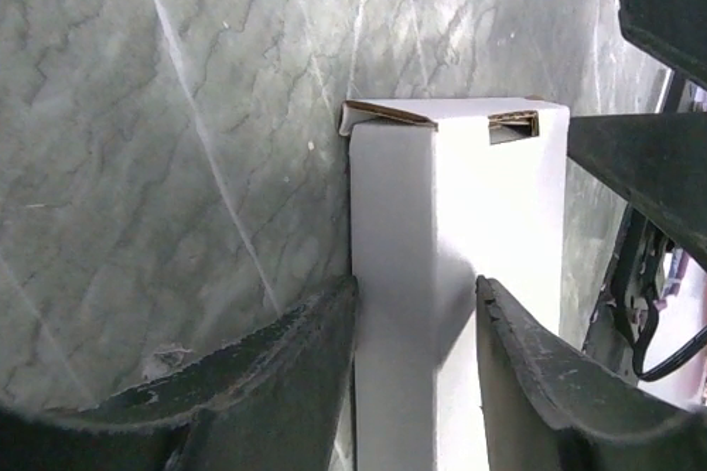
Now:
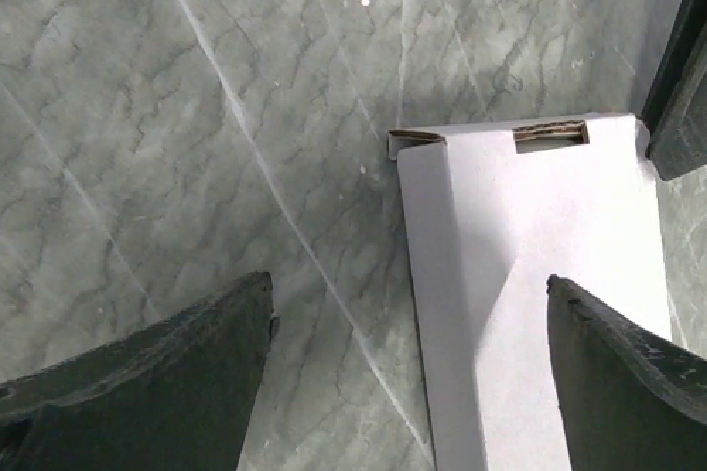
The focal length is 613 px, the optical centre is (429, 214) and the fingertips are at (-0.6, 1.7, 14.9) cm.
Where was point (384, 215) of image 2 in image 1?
[328, 202]
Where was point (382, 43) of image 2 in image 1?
out of view
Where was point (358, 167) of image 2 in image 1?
[306, 142]
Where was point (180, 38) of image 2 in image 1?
out of view
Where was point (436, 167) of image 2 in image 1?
[415, 154]
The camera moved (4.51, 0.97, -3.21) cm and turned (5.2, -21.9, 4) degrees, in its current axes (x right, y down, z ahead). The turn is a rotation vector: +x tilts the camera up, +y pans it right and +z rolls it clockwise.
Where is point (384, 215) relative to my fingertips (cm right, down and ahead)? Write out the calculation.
In image 1: (328, 202)
Lens distortion: small
Corrected for the turn = (328, 202) rotated by (-5.2, 21.9, -4) degrees = (567, 257)
Shift in x = 567 - 384 = 183 px
Pixels from centre = 567 - 429 = 138 px
Depth = (focal length * move right - pixels from centre * move ahead) / shift = (613 * 4.51 - 138 * (-3.21)) / 183 = (2764.63 - (-442.98)) / 183 = 3207.61 / 183 = 17.5 cm
Right of the camera = (x - centre x) * depth / focal length = (384 - 429) * 17.5 / 613 = -1.3 cm
Down from the camera = (y - centre y) * depth / focal length = (215 - 214) * 17.5 / 613 = 0.0 cm
From the fingertips = (right, down, depth) - fingertips = (-1.3, 0.0, 17.5) - (-0.6, 1.7, 14.9) = (-0.7, -1.7, 2.6) cm
Between the fingers? no
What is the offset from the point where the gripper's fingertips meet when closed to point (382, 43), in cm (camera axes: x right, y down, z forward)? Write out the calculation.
In image 1: out of view, so can't triangulate
Depth by eye: about 17.6 cm
Right of the camera = (x - centre x) * depth / focal length = (382 - 429) * 17.6 / 613 = -1.3 cm
Down from the camera = (y - centre y) * depth / focal length = (43 - 214) * 17.6 / 613 = -4.9 cm
From the fingertips = (right, down, depth) - fingertips = (-1.3, -4.9, 17.6) - (-0.6, 1.7, 14.9) = (-0.7, -6.6, 2.7) cm
Between the fingers? no
